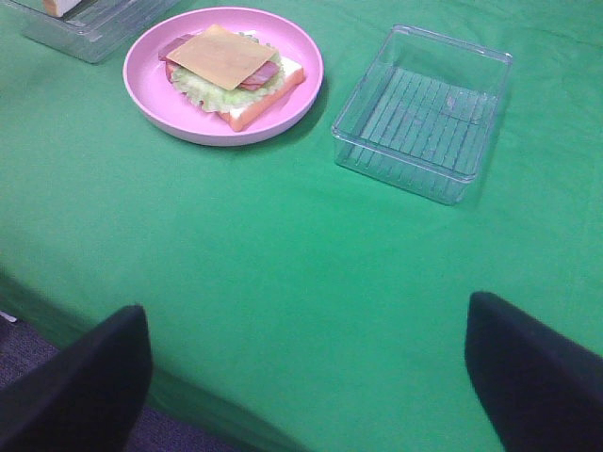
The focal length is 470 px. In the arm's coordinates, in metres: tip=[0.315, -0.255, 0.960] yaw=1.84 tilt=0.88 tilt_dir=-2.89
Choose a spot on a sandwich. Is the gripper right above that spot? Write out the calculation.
Sandwich: pixel (233, 75)
Going straight down, the gripper lands at: (282, 423)
Error right in the image ≈ -0.056 m
Error up in the image ≈ 0.320 m
Image right, in the arm's axes = (cos(yaw), sin(yaw)) = (cos(1.84), sin(1.84)) = (-0.266, 0.964)
Image up, in the arm's axes = (-sin(yaw), cos(yaw)) = (-0.964, -0.266)
Move = error right × image right + error up × image up = -0.056 × (-0.266, 0.964) + 0.320 × (-0.964, -0.266) = (-0.294, -0.139) m
New position = tip + move = (0.315, -0.255) + (-0.294, -0.139) = (0.021, -0.394) m
Distance to move = √((-0.294)² + (-0.139)²) = 0.325 m
Lined up (within 0.02 m)? 0.325 ≥ 0.02, so no
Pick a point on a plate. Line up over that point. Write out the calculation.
Plate: pixel (168, 108)
Going straight down, the gripper lands at: (282, 423)
Error right in the image ≈ -0.122 m
Error up in the image ≈ 0.296 m
Image right, in the arm's axes = (cos(yaw), sin(yaw)) = (cos(1.84), sin(1.84)) = (-0.266, 0.964)
Image up, in the arm's axes = (-sin(yaw), cos(yaw)) = (-0.964, -0.266)
Move = error right × image right + error up × image up = -0.122 × (-0.266, 0.964) + 0.296 × (-0.964, -0.266) = (-0.253, -0.196) m
New position = tip + move = (0.315, -0.255) + (-0.253, -0.196) = (0.062, -0.451) m
Distance to move = √((-0.253)² + (-0.196)²) = 0.320 m
Lined up to begin with (within 0.02 m)? 0.320 ≥ 0.02, so no
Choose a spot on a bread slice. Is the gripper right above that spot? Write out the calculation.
Bread slice: pixel (239, 118)
Going straight down, the gripper lands at: (282, 423)
Error right in the image ≈ -0.047 m
Error up in the image ≈ 0.274 m
Image right, in the arm's axes = (cos(yaw), sin(yaw)) = (cos(1.84), sin(1.84)) = (-0.266, 0.964)
Image up, in the arm's axes = (-sin(yaw), cos(yaw)) = (-0.964, -0.266)
Move = error right × image right + error up × image up = -0.047 × (-0.266, 0.964) + 0.274 × (-0.964, -0.266) = (-0.252, -0.118) m
New position = tip + move = (0.315, -0.255) + (-0.252, -0.118) = (0.063, -0.373) m
Distance to move = √((-0.252)² + (-0.118)²) = 0.278 m
Lined up (within 0.02 m)? 0.278 ≥ 0.02, so no
